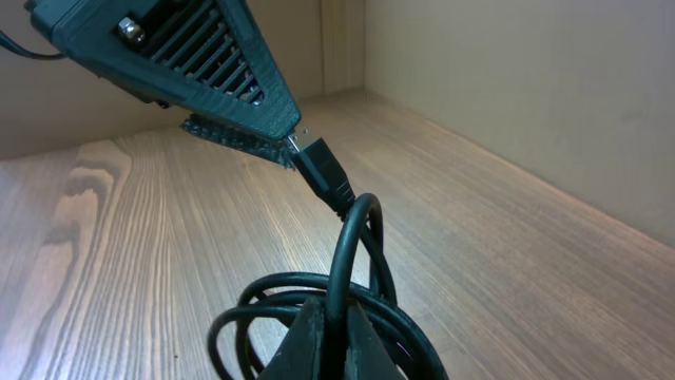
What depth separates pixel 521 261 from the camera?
363 mm

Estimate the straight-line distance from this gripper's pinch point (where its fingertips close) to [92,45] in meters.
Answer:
0.116

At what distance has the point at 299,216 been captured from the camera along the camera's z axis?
1.466ft

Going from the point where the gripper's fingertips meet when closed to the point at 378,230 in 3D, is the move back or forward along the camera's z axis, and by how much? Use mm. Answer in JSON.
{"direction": "forward", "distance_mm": 28}

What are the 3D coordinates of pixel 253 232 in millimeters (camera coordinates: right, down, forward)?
(-100, 54, 425)

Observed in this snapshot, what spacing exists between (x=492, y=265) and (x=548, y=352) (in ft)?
0.321

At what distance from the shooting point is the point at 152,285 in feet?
1.188

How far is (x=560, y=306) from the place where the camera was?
0.315 m

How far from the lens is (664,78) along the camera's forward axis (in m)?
0.337

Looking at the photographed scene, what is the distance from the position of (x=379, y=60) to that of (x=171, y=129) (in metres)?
0.481

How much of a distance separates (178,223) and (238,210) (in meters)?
0.079

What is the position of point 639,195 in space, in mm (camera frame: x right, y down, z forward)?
(348, 8, 385)

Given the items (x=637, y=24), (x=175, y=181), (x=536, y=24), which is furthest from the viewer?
(x=175, y=181)

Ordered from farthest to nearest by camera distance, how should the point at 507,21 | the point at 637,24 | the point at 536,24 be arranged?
1. the point at 507,21
2. the point at 536,24
3. the point at 637,24

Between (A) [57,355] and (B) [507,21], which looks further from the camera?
(B) [507,21]

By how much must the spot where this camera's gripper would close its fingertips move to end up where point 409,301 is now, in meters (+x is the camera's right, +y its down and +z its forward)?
(0.073, 0.073, 0.235)

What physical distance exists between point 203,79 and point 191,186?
1.422ft

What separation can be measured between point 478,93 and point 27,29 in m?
0.752

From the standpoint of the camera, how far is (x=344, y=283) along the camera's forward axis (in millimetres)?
88

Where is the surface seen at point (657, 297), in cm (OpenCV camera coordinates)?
(30.3, 10.1, 31.8)

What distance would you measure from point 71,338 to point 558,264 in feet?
1.593

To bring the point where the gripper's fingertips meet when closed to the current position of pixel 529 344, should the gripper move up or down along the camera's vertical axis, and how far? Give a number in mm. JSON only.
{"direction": "down", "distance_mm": 96}

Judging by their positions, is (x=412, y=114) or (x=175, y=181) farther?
(x=412, y=114)

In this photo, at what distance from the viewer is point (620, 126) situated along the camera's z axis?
15.10 inches

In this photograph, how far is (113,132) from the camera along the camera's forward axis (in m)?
0.686

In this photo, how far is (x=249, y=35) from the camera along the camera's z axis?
0.125m

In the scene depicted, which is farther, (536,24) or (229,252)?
(536,24)
